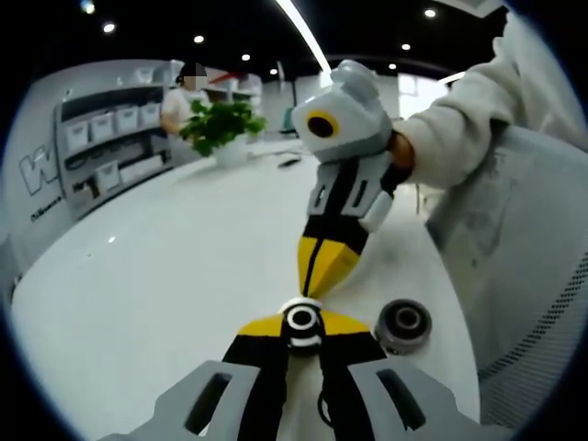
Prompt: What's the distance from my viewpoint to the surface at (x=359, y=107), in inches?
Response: 4.7 in from the camera.

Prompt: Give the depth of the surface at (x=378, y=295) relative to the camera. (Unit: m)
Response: 0.155 m from the camera.

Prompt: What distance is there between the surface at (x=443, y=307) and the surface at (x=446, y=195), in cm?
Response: The distance is about 17.8 cm.

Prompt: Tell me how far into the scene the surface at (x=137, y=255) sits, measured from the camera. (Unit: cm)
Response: It's roughly 22.4 cm from the lens.

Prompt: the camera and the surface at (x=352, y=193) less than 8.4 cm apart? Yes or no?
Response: No.

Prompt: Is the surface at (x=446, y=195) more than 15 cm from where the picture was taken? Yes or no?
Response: Yes.

